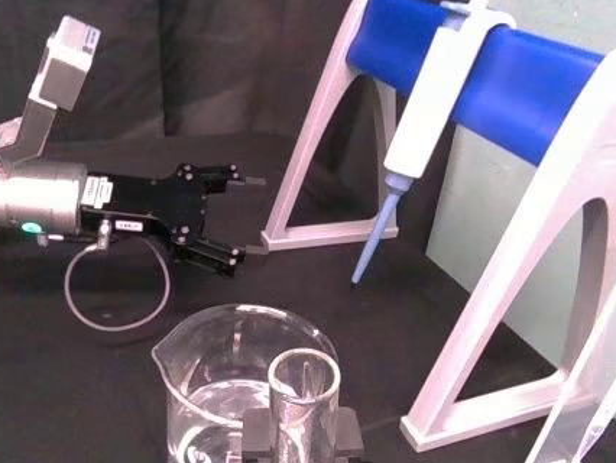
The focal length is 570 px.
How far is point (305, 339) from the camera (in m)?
0.33
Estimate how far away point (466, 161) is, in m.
0.97
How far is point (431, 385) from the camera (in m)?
0.40
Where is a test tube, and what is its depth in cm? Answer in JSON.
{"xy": [304, 376], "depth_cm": 14.7}
